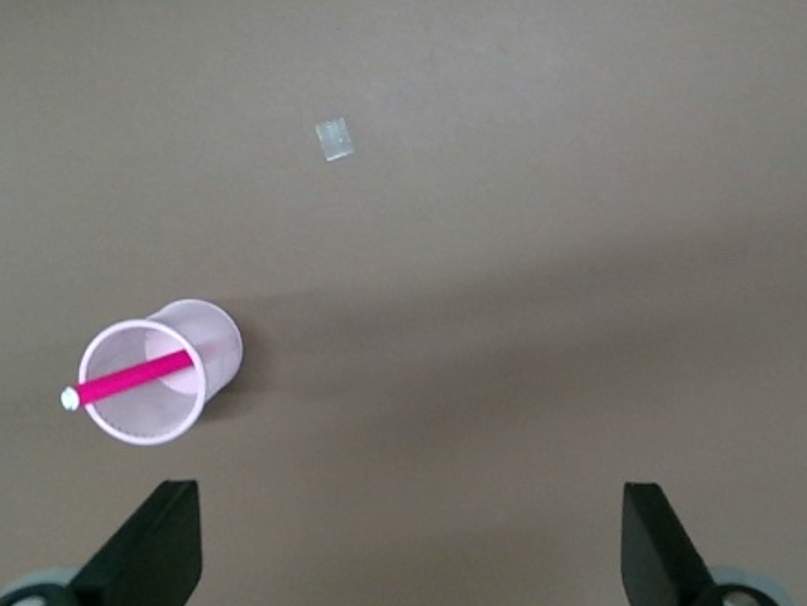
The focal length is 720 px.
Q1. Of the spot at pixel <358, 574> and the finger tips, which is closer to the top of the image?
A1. the finger tips

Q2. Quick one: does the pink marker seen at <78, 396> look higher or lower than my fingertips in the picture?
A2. higher

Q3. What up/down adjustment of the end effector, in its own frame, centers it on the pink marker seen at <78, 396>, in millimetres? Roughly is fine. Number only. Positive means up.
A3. -81

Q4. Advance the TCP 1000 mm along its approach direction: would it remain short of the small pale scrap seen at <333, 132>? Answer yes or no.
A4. no

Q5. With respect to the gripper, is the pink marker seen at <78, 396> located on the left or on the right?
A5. left

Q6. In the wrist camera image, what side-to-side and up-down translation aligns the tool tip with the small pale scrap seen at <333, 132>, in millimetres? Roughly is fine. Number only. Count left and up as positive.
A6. (92, 103)

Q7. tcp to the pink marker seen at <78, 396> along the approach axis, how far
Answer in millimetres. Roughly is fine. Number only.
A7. 317

